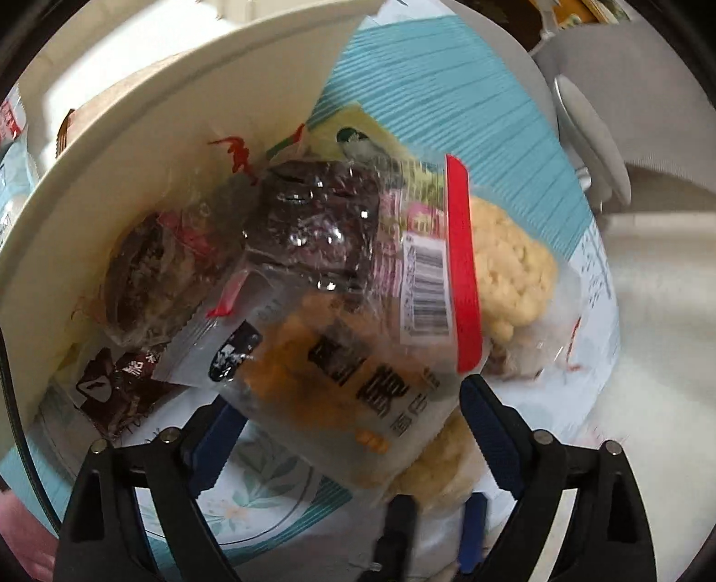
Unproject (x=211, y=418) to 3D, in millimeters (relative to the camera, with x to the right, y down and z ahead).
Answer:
(-47, 41, 76)

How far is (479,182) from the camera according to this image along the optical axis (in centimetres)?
15.0

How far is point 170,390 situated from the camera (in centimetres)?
10.4

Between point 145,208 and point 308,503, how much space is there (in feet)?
0.55

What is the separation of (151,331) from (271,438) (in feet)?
0.27

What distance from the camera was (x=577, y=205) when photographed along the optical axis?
18.6 cm

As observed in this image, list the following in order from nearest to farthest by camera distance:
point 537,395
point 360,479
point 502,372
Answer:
point 360,479 → point 502,372 → point 537,395

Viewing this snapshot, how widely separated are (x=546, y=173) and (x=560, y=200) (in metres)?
0.03

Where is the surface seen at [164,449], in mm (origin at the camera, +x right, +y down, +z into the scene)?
(-57, 46, 58)

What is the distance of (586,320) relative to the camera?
0.20 m

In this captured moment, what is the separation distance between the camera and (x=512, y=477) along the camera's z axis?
60mm

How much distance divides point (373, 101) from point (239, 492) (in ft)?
0.75

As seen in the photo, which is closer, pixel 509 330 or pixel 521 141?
pixel 509 330

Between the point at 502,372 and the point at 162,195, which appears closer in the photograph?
the point at 162,195

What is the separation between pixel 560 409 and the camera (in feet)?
0.65

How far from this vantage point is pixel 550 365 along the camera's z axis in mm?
183

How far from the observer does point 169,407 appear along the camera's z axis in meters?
0.11

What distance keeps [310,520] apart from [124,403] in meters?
0.13

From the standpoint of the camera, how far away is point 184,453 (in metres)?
0.06

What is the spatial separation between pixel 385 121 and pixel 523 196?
4.20 inches

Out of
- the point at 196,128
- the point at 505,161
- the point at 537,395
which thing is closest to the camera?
the point at 196,128

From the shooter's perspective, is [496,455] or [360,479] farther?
[360,479]

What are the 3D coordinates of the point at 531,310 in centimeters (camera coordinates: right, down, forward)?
(8.2, 0.9, 11.5)
